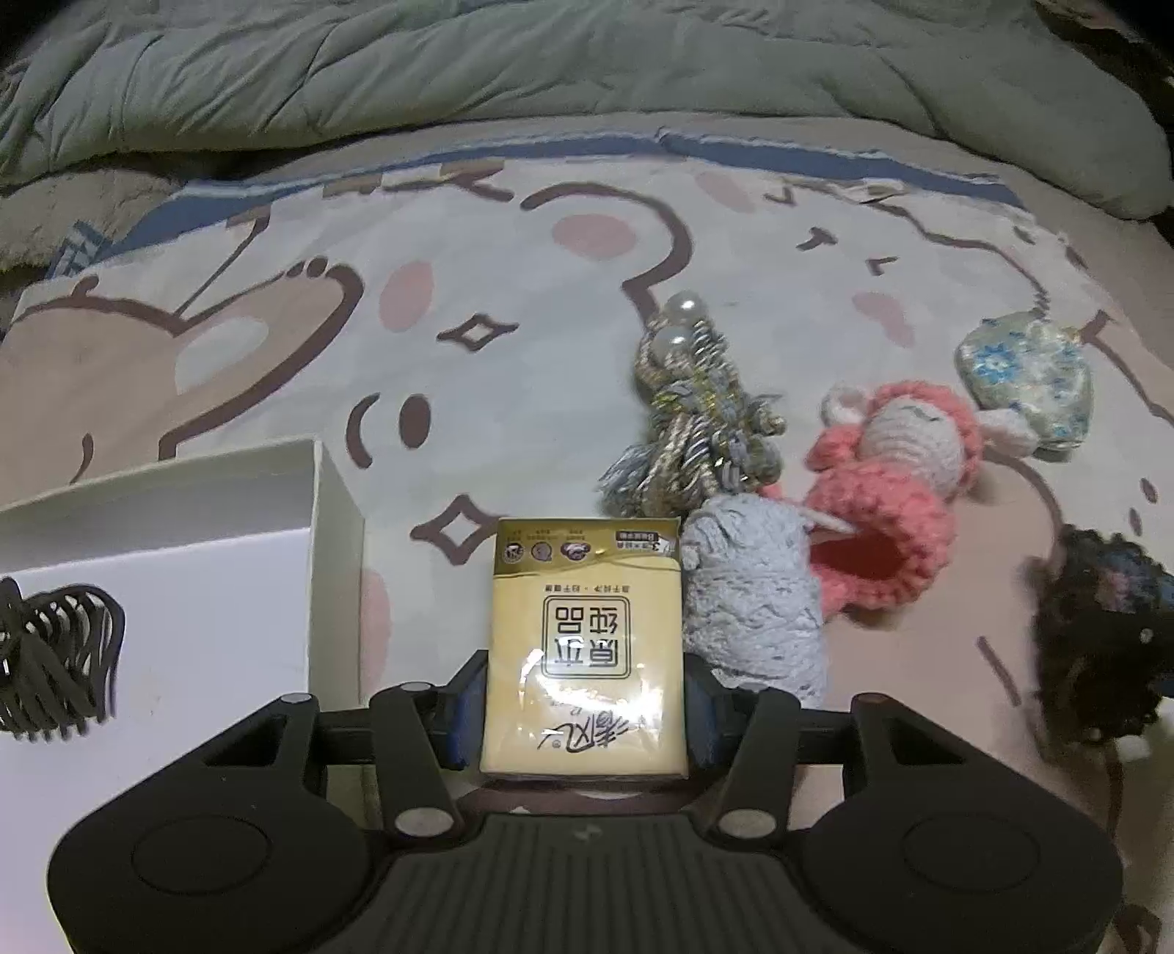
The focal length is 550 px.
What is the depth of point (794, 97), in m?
0.40
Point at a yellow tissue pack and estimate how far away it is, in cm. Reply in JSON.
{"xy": [585, 641], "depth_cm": 13.9}
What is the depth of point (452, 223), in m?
0.27
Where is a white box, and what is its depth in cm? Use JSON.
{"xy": [230, 561], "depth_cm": 18.7}
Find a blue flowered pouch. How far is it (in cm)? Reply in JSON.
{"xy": [1021, 362], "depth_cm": 21.7}
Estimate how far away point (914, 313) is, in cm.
25.8
